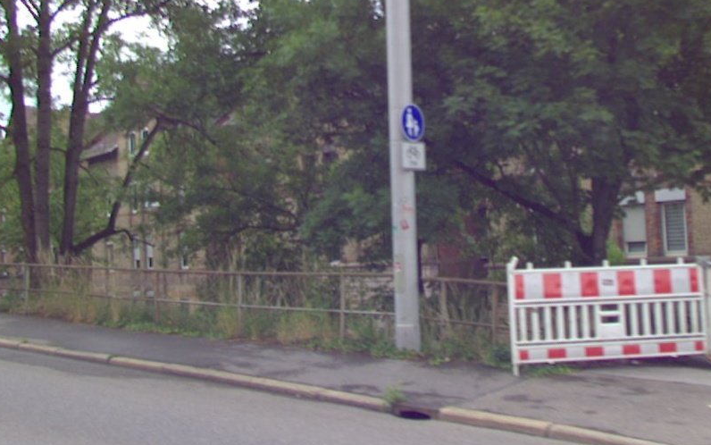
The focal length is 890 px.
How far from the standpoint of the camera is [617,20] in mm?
11317

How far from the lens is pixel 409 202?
11751 mm

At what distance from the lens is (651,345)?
9.05 metres

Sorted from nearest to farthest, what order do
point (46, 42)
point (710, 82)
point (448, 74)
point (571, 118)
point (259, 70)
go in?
1. point (571, 118)
2. point (448, 74)
3. point (710, 82)
4. point (259, 70)
5. point (46, 42)

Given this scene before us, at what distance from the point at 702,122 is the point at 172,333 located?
7.93 metres

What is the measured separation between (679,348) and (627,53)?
391 centimetres

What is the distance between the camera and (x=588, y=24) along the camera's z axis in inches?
429

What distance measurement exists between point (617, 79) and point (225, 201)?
9.29m

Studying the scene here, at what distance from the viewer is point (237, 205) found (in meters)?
16.9

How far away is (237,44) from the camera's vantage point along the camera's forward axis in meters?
15.1

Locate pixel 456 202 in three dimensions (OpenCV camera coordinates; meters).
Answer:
(1.34, -0.26, 11.71)

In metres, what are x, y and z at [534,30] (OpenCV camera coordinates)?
(2.17, -2.25, 10.76)

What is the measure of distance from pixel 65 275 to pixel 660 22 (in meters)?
11.6

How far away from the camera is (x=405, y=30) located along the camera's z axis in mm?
10218

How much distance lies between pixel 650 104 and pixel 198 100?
7.11 m

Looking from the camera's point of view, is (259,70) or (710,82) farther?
(259,70)

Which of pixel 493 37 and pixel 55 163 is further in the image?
pixel 55 163

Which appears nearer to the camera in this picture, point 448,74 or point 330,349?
point 330,349

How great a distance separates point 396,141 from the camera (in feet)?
33.3

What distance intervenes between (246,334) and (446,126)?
398 centimetres

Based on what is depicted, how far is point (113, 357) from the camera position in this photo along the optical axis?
10874 mm

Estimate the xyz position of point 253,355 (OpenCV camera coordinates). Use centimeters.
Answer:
(-121, 153, 1056)

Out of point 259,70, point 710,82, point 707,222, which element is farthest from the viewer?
point 707,222
